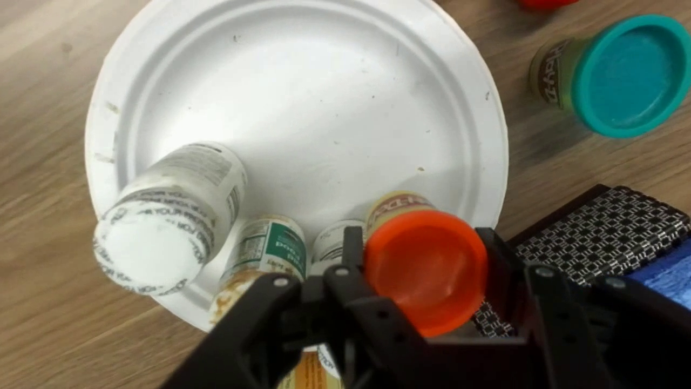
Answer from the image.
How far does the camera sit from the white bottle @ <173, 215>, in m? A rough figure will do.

0.14 m

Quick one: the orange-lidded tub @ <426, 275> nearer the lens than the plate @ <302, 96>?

yep

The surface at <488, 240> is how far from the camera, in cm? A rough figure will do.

15 cm

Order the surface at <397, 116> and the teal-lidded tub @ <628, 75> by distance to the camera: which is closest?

the teal-lidded tub @ <628, 75>

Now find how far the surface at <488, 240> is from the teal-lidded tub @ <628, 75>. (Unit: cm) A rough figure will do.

10 cm

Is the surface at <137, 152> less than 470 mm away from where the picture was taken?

yep

